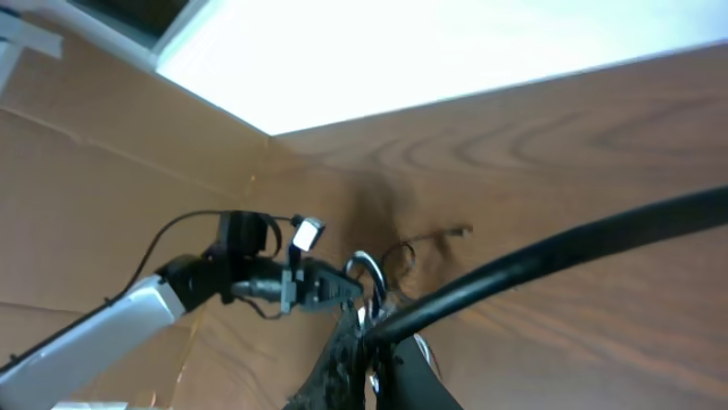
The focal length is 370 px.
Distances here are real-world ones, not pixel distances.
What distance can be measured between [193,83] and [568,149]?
2.897ft

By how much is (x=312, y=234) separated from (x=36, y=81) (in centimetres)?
76.3

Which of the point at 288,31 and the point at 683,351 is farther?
the point at 288,31

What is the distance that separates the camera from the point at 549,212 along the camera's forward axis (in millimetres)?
446

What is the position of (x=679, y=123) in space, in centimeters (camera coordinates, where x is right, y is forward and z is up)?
(33.4, 38.3, 8.4)

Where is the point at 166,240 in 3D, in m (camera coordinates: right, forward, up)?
(-0.514, 0.973, -0.099)

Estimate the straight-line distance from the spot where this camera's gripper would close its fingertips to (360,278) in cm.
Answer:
55.2

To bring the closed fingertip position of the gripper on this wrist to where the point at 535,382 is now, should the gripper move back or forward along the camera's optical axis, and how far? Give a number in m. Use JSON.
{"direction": "forward", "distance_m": 0.297}

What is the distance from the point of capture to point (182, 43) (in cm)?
78.9

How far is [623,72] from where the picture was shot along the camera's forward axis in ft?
1.451

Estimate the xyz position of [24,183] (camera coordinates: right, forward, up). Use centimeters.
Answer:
(-72.7, 79.0, 4.2)

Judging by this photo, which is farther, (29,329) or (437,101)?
(29,329)

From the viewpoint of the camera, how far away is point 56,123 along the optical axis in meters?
0.818

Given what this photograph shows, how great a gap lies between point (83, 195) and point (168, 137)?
0.238 meters

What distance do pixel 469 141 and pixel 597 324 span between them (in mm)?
307

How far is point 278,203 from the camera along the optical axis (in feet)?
3.126

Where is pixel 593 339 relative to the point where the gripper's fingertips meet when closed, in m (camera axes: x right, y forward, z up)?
(0.234, 0.274, -0.103)

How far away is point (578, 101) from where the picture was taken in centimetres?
47.0

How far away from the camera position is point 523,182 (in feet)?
1.590

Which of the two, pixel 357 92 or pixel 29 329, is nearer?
pixel 357 92

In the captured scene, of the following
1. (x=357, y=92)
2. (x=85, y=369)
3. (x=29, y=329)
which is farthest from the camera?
(x=29, y=329)

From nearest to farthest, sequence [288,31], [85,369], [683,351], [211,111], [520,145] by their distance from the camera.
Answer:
1. [683,351]
2. [85,369]
3. [520,145]
4. [288,31]
5. [211,111]

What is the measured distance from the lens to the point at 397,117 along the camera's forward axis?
0.726m

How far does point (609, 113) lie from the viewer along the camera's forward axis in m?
0.437

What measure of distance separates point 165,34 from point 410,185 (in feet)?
2.199

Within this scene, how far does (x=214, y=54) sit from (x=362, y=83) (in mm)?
337

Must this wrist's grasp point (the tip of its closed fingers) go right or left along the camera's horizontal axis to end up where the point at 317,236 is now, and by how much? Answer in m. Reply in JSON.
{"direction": "left", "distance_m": 0.060}
